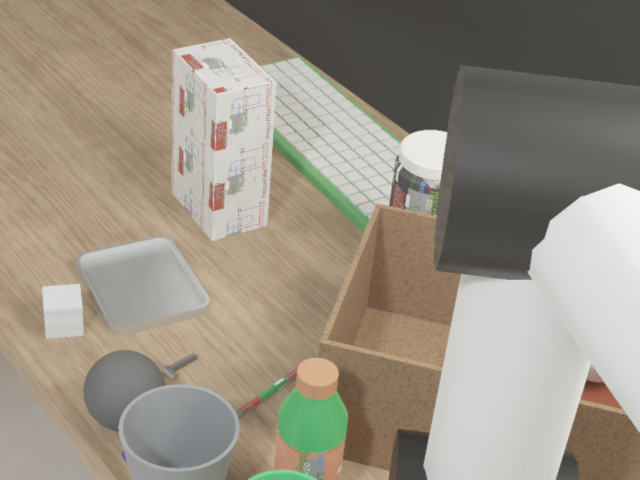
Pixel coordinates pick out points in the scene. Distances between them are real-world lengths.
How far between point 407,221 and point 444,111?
51.0 centimetres

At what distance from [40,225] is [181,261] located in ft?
0.52

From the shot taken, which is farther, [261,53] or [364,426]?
[261,53]

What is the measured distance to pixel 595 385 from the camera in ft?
3.18

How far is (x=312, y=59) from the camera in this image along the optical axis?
177.0 centimetres

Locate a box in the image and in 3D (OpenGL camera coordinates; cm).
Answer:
(222, 137), at (-9.3, 9.8, -114.8)

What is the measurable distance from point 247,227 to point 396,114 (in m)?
0.48

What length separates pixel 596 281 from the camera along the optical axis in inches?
21.29

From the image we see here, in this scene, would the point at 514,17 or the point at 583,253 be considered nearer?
the point at 583,253

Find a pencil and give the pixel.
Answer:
[266, 393]

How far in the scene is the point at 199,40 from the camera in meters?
1.56

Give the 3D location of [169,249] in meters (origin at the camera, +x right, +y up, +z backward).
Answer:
(-0.150, -0.009, -1.196)

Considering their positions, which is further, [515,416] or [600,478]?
[600,478]

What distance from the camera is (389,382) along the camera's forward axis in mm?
931

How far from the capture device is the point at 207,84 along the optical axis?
1129 mm

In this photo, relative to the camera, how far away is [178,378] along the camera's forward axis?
105.4 cm

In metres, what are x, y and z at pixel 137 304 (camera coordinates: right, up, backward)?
(-0.171, -0.060, -1.125)

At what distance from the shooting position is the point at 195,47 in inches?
46.69

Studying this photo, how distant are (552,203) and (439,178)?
0.53 meters
